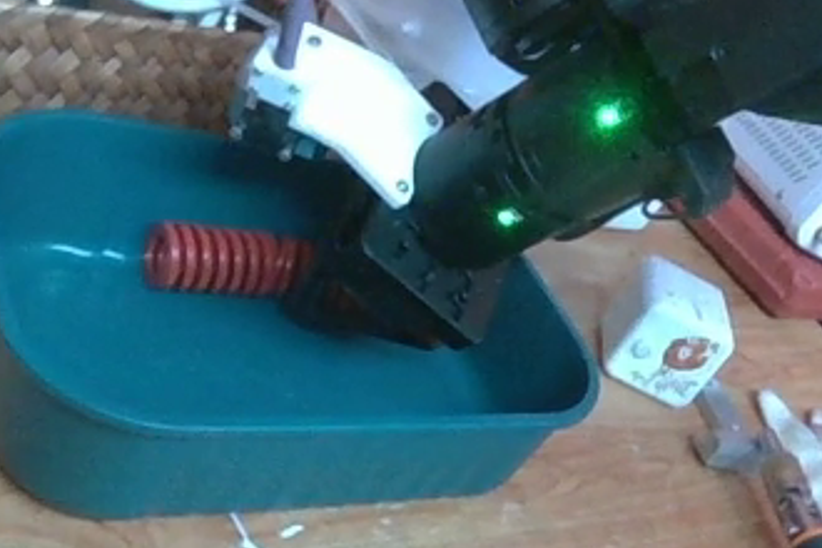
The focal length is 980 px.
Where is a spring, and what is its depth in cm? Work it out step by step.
Position in the image: (190, 257)
Edges: (226, 291), (230, 229)
Size in pixels = sqrt((230 - 226)^2 + (291 - 229)^2) = 62 px
Actual size ≈ 2.7 cm
Distance = focal length * actual size / size in pixels = 980 * 2.7 / 62 = 42.7 cm
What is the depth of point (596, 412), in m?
0.519
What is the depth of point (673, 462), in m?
0.518
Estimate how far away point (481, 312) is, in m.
0.390
